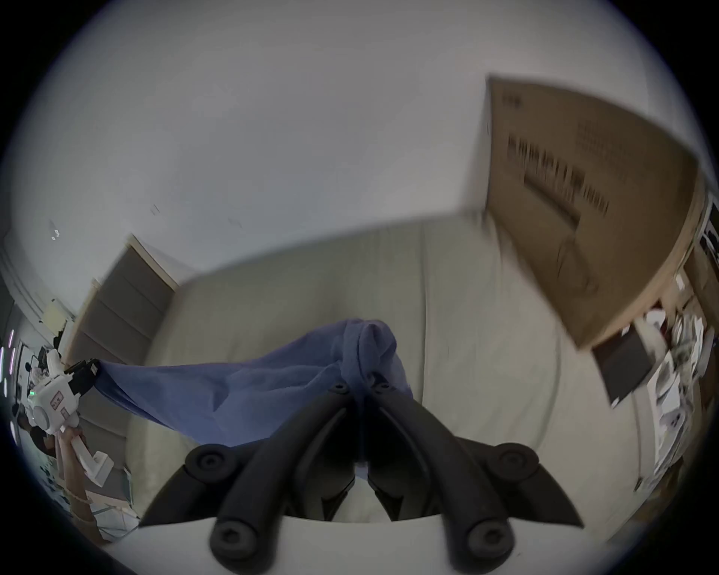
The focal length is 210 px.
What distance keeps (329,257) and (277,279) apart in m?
0.170

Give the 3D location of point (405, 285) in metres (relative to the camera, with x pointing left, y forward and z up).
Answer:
(-0.108, 0.490, 0.005)

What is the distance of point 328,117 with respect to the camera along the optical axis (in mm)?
470

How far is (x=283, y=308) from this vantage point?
529mm

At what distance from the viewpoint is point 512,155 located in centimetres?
43.4

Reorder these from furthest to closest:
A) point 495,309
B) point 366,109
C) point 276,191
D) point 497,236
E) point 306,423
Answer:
1. point 276,191
2. point 497,236
3. point 366,109
4. point 495,309
5. point 306,423

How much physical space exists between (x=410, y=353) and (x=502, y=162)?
2.097 ft

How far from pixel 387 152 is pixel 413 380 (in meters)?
0.620

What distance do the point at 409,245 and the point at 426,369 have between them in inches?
13.51

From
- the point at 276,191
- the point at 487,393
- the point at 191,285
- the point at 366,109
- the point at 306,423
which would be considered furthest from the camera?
the point at 191,285

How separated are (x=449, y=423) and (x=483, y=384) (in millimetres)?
93

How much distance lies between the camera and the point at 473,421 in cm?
27.8

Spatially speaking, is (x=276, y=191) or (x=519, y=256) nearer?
(x=519, y=256)

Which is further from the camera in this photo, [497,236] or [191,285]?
[191,285]

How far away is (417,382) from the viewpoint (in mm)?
348

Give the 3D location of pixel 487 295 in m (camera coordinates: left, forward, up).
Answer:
(-0.287, 0.422, -0.018)

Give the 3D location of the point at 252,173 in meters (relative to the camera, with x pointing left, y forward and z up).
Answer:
(0.346, 0.571, 0.372)

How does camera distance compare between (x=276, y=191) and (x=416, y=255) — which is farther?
(x=276, y=191)

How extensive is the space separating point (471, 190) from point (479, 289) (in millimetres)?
450

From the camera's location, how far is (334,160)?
576 millimetres

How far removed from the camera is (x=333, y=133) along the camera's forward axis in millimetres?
507

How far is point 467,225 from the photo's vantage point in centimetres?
58.1

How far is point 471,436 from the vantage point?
10.37 inches
